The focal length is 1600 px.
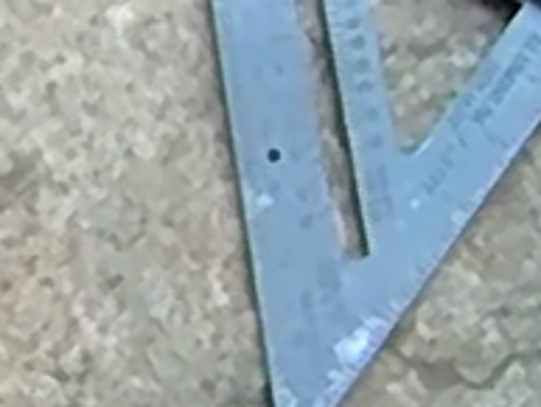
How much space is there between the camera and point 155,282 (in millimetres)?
529

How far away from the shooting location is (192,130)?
1.793 feet

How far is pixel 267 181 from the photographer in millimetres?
532

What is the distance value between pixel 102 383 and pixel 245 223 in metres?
0.069

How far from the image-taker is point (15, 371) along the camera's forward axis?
522 mm

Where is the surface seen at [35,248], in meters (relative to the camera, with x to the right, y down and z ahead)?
(-0.078, 0.015, 0.538)

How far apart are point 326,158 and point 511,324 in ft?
0.273

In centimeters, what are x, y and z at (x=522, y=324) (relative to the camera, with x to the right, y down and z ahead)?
(8.1, 3.9, 50.7)

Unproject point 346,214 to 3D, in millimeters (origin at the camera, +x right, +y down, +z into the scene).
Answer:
(25, 4, 525)

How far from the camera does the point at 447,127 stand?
53.3 cm

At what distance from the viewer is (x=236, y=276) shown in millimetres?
526

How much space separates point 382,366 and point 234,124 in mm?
98

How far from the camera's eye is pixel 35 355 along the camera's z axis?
20.61 inches

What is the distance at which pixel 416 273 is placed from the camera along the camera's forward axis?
0.514 meters

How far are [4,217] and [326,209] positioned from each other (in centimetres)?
10.8

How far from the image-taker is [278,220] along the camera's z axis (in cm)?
52.7
